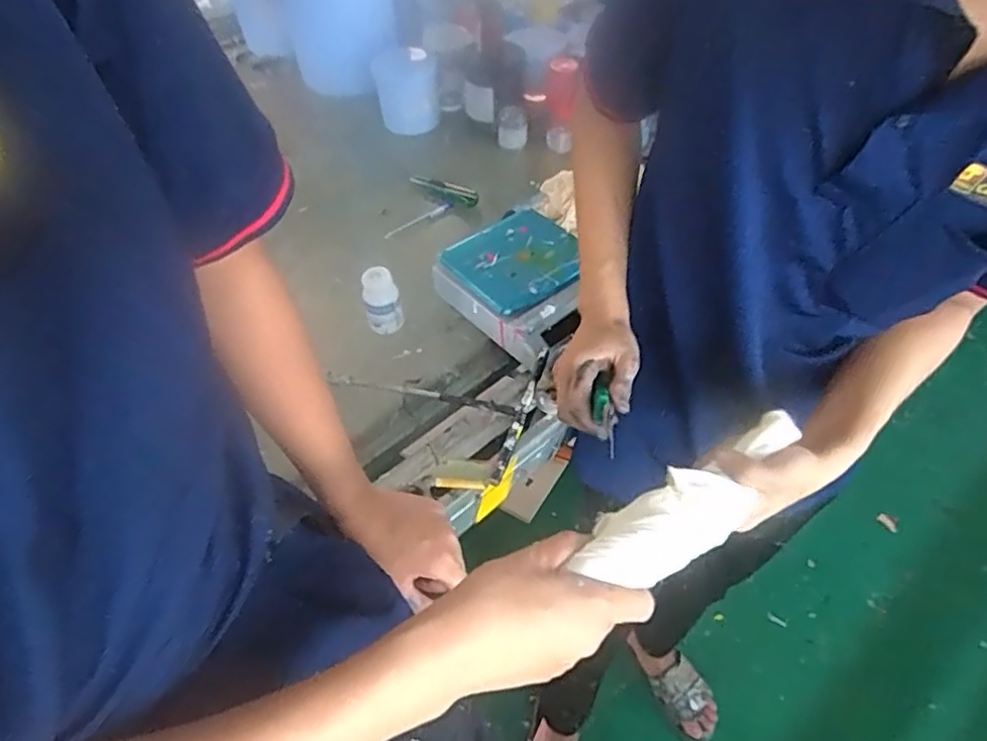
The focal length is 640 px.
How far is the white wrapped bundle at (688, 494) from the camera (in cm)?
49.9
